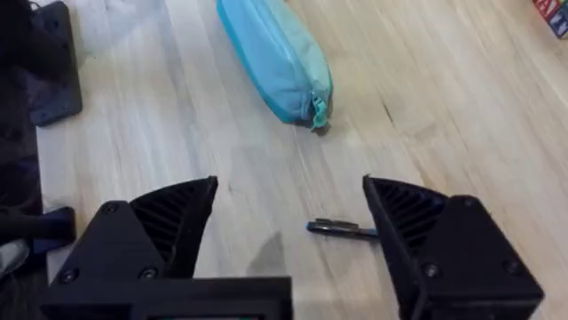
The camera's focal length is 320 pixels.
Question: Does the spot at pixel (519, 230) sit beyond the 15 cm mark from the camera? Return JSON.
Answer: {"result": true}

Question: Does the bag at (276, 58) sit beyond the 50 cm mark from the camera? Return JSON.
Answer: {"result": false}

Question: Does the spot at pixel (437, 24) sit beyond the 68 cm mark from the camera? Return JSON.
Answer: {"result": false}

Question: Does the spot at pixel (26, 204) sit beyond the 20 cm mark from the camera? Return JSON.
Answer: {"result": true}

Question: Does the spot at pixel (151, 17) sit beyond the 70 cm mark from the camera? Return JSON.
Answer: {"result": false}

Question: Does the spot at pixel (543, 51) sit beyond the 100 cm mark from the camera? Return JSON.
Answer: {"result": false}

